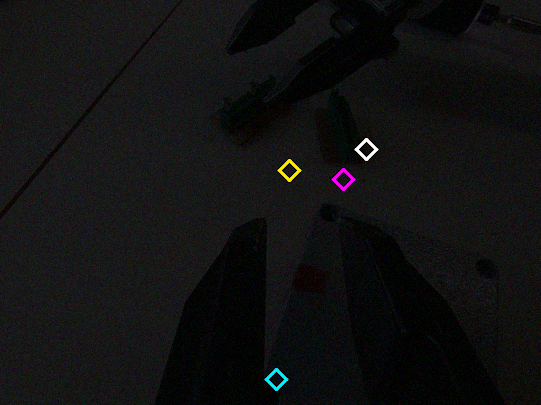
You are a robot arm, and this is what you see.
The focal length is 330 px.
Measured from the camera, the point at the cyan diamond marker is 10.0 centimeters away.
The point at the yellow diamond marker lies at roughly 21.0 centimeters from the camera.
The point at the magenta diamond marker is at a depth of 21.0 centimeters.
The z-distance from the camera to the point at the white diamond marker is 22.5 centimeters.
